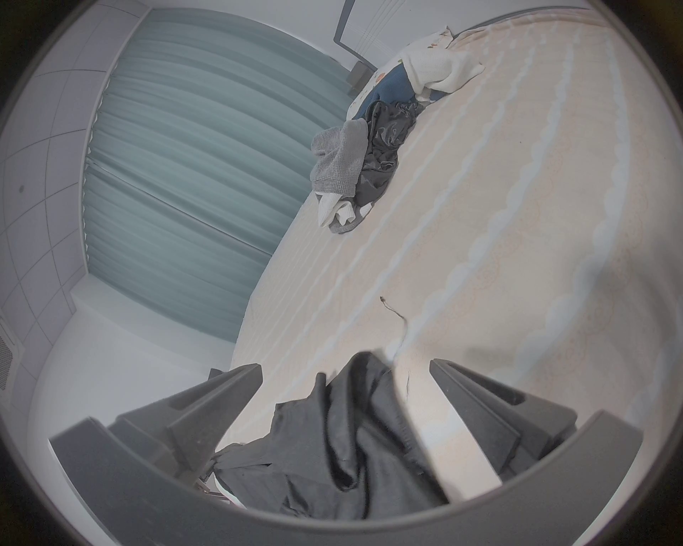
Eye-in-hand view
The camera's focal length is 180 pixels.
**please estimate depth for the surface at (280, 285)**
26.1 in.

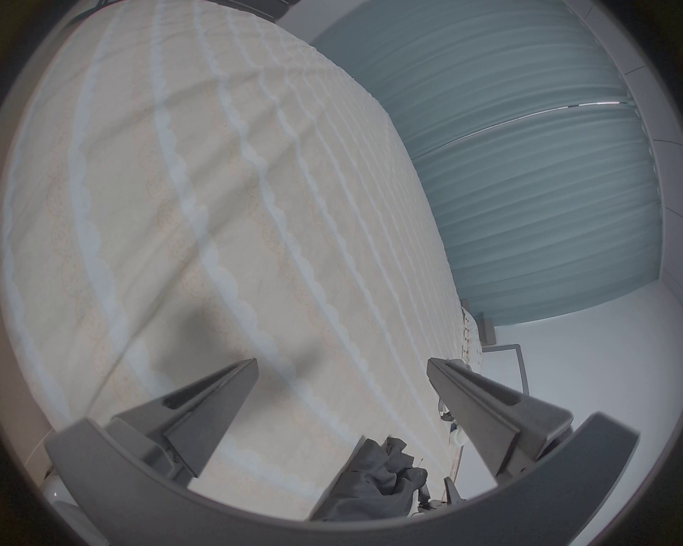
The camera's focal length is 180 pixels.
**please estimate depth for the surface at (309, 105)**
9.9 in.

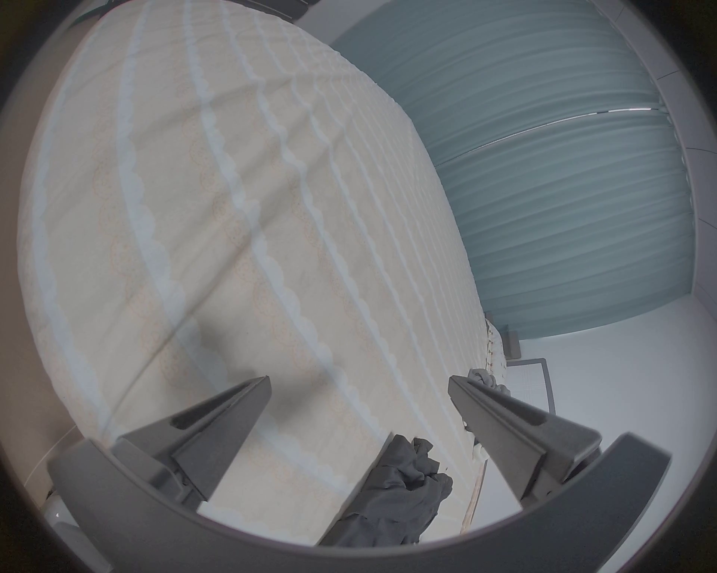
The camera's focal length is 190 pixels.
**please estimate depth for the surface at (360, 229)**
10.0 in.

